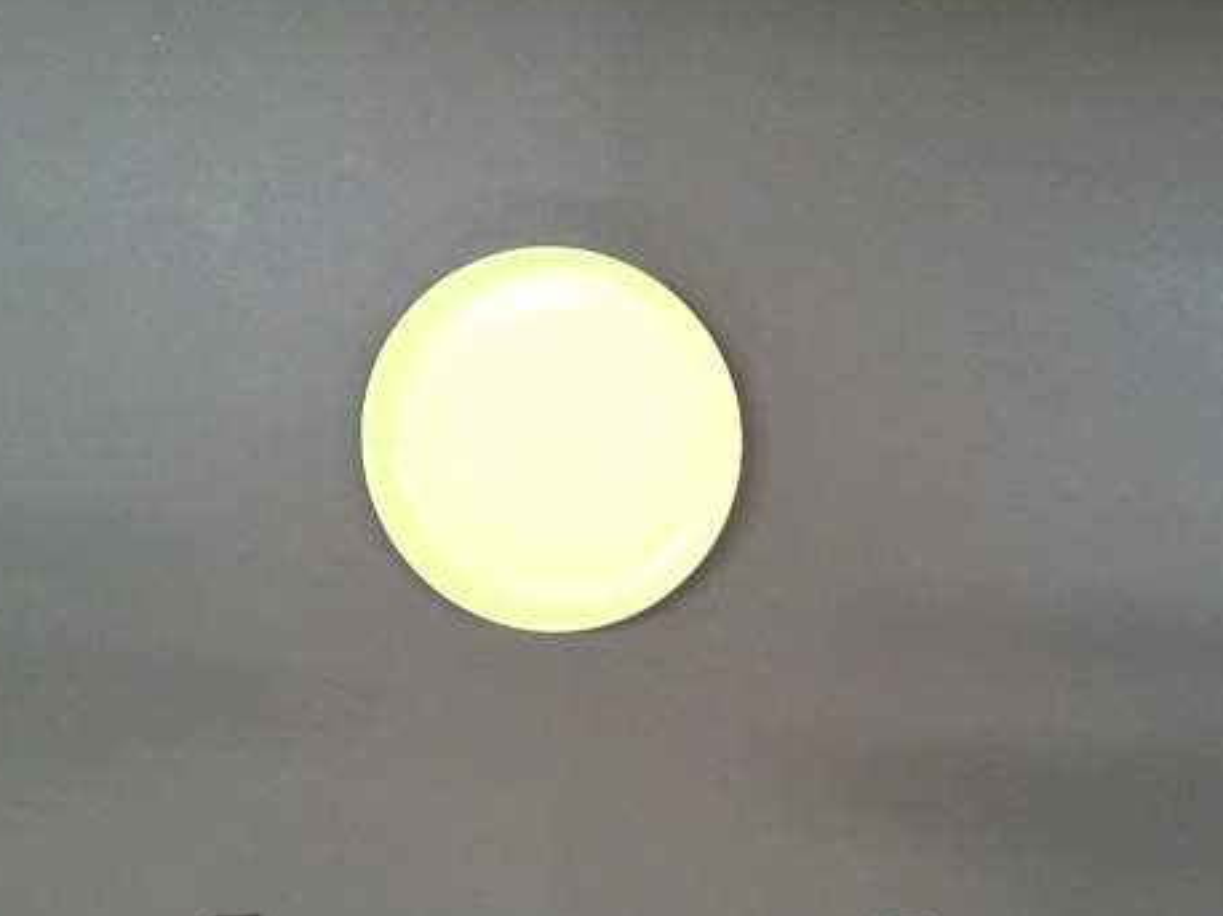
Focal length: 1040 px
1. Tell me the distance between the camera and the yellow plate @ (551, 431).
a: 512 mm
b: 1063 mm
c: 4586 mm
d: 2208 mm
a
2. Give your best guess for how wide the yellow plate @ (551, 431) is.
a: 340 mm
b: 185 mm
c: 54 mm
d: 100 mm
b
